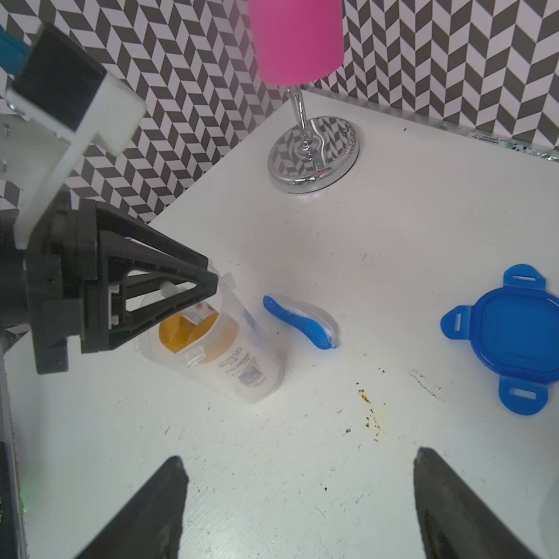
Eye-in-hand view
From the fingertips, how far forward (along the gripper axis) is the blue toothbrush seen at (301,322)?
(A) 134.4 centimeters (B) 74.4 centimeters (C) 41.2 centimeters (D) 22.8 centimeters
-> D
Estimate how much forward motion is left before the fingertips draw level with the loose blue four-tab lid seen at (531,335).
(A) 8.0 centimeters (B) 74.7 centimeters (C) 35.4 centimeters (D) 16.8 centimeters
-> D
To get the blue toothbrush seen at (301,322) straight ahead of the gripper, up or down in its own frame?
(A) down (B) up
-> A
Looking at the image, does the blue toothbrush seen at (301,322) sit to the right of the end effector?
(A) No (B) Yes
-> B
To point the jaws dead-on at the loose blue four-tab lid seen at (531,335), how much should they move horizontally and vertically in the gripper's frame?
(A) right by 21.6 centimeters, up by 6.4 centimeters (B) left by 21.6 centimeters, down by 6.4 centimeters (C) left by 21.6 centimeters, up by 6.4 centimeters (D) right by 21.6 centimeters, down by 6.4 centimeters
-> D
